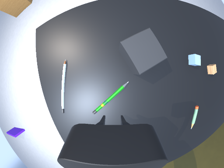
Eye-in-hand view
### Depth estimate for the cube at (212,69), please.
16.9 centimetres

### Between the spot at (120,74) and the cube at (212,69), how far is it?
31.7 centimetres

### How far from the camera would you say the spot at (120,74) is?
20.6 centimetres

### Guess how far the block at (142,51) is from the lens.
13.7 centimetres

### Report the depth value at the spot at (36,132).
98.0 centimetres

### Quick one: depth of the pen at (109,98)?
20.6 centimetres

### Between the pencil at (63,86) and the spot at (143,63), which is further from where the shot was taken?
The pencil at (63,86)

